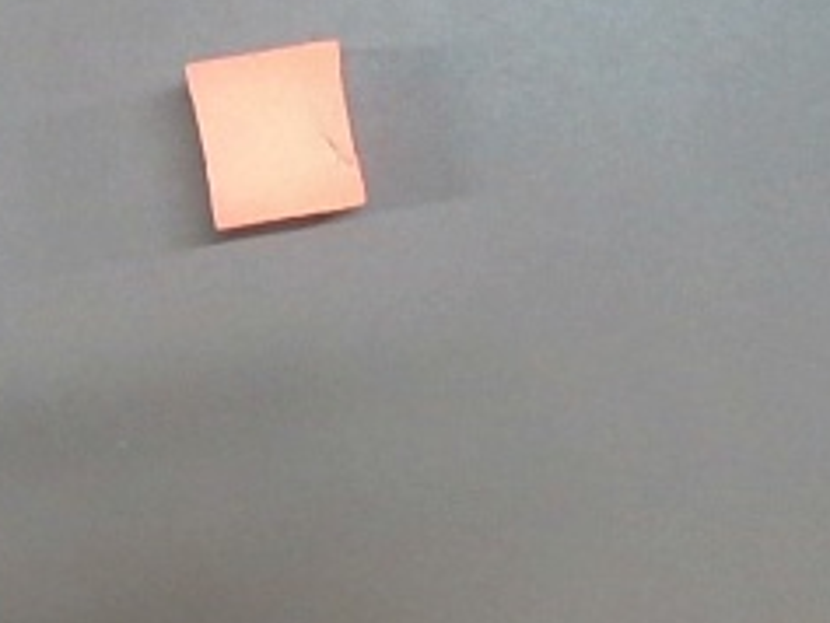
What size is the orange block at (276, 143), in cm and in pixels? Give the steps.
Real span ≈ 6.2 cm
Edge pixels: (260, 53), (291, 218)
Apparent span = √((291 - 260)² + (218 - 53)²) = 168 px
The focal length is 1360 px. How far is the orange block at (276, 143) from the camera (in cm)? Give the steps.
Depth = focal length × real span / apparent span = 1360 × 6.2 / 168 = 50.2 cm
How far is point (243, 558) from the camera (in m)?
0.610
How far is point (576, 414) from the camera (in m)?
0.594
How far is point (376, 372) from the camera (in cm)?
59.0
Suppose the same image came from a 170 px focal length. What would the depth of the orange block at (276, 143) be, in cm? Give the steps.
Depth = focal length × real span / apparent span = 170 × 6.2 / 168 = 6.3 cm
